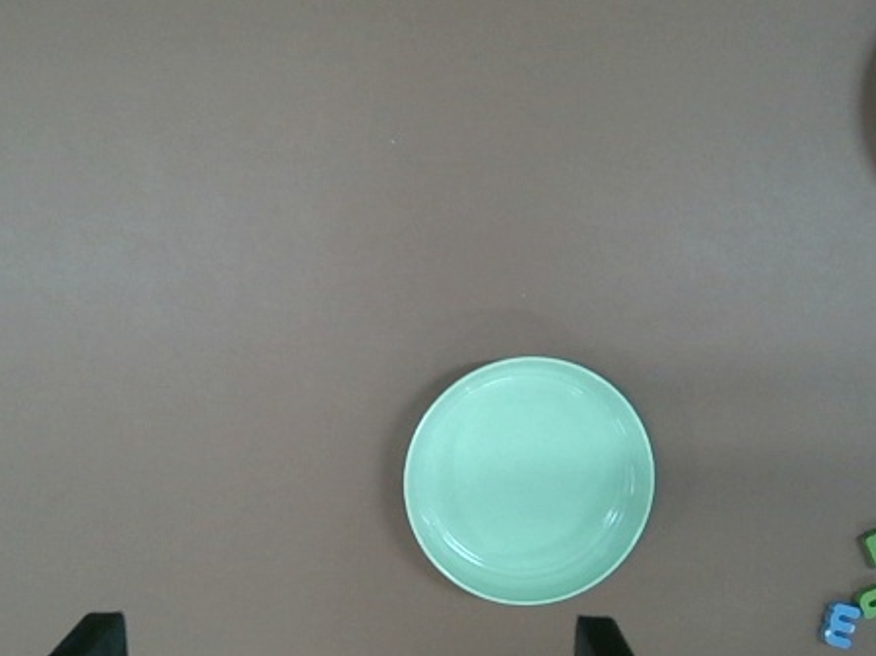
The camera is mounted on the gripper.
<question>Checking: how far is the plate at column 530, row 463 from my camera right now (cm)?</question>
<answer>roughly 62.1 cm</answer>
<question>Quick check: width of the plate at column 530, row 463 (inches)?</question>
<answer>roughly 7.8 in</answer>
